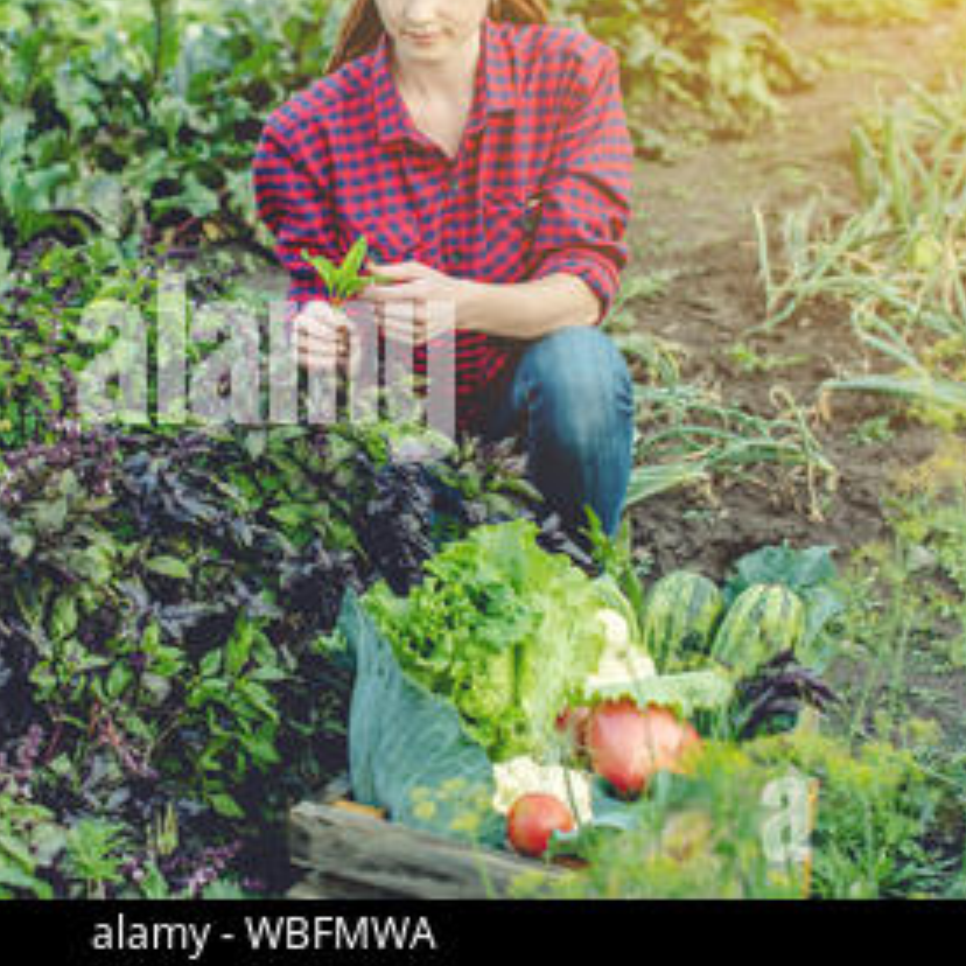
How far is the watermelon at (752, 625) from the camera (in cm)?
264.8
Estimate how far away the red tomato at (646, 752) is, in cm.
238.5
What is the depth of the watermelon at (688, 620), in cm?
276.0
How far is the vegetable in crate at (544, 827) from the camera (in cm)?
221.9
